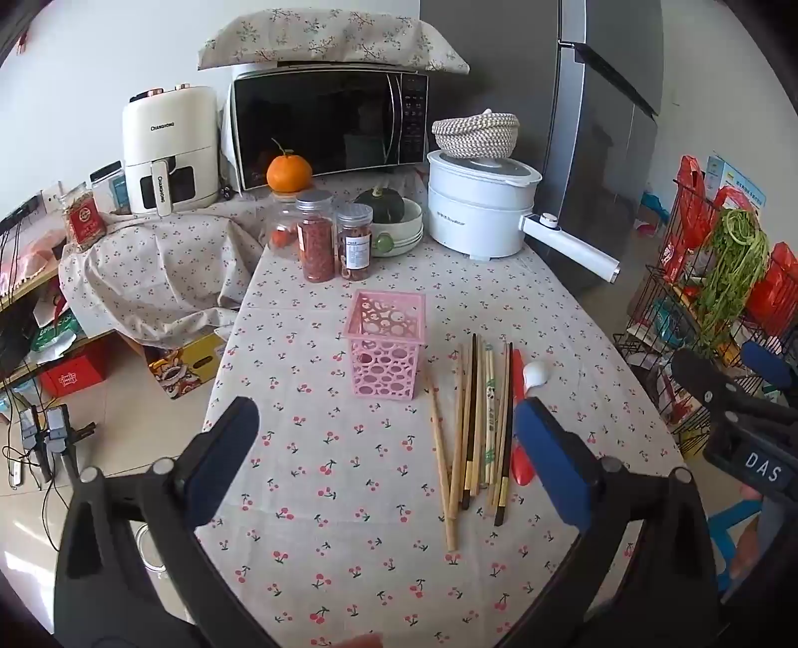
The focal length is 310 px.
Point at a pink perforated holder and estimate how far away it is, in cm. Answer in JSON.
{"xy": [383, 365], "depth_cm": 30.6}
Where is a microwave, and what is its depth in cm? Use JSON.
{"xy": [347, 117], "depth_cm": 56.3}
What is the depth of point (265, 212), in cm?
62.4
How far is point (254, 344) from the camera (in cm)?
39.7
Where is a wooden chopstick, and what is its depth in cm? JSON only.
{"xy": [436, 417], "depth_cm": 32.0}
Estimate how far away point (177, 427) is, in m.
0.592
